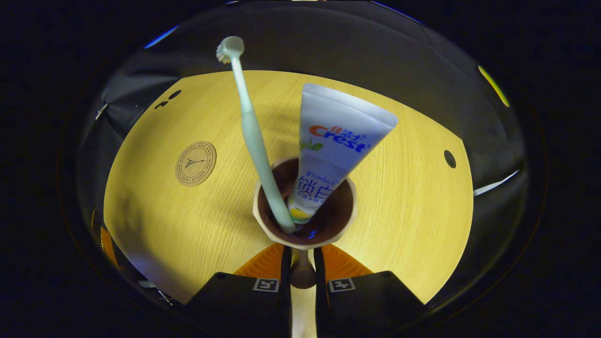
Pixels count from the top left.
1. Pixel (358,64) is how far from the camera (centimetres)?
23.7 cm from the camera.
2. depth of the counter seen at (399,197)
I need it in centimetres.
20.8 cm, roughly.
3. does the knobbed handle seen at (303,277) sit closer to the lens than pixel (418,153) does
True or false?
true
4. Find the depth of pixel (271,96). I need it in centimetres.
The depth is 28.7 cm.
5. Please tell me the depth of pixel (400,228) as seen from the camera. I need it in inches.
Its depth is about 7.3 in.
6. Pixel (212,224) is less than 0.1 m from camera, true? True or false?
false
